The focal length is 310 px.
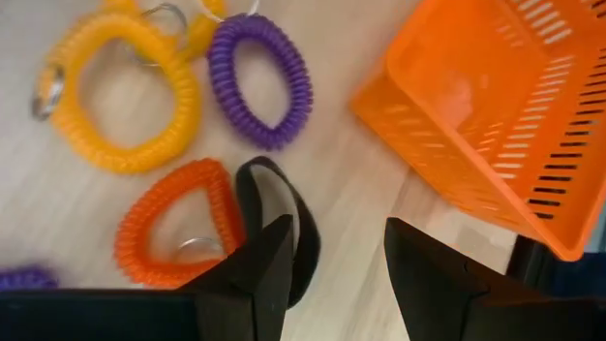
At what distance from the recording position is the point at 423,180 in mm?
232

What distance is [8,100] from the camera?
13.5cm

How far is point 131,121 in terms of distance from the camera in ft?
0.51

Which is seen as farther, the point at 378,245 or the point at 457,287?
the point at 378,245

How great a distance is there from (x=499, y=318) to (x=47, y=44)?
192 mm

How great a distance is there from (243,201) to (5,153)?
0.10 metres

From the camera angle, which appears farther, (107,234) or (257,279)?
(107,234)

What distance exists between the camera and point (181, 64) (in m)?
0.15

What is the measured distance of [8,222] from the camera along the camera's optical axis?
0.13 metres

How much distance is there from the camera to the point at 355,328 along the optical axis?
0.20 metres

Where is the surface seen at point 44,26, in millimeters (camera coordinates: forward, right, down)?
(143, -117, -65)

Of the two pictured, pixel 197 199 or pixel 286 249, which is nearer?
pixel 286 249

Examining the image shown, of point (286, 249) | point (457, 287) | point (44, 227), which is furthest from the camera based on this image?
point (44, 227)

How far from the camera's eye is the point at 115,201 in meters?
0.15

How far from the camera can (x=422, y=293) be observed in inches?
3.01

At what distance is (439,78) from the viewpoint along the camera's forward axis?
238 mm

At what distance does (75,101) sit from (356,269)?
17.6cm

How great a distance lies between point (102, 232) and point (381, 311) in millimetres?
170

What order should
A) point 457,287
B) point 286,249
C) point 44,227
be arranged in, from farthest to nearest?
point 44,227
point 286,249
point 457,287

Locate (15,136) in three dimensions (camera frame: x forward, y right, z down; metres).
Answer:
(0.135, -0.123, -0.015)

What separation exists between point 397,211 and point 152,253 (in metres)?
0.15

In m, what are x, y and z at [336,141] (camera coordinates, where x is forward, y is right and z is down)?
(0.203, 0.022, -0.018)

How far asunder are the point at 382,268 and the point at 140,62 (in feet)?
0.62
